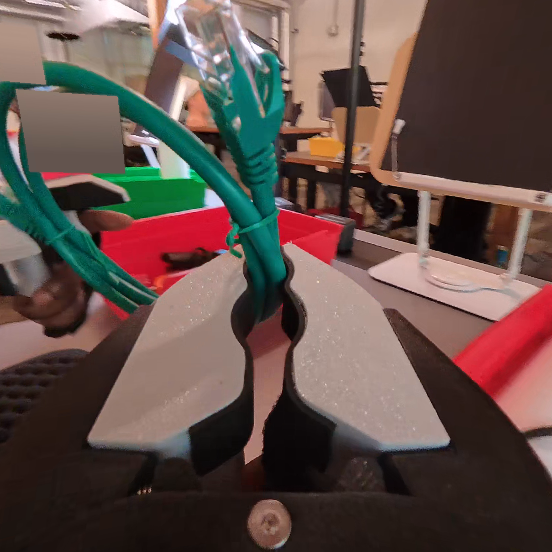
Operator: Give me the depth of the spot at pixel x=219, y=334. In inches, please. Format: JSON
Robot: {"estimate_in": 3}
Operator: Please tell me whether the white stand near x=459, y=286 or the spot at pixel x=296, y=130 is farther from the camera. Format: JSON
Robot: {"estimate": "spot at pixel x=296, y=130"}
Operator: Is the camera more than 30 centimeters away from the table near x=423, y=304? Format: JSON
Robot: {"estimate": true}
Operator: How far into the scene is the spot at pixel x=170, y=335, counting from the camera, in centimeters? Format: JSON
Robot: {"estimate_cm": 9}
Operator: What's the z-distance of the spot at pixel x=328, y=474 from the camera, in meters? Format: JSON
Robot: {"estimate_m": 0.07}
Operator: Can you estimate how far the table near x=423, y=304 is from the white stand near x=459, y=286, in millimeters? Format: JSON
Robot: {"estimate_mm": 79}
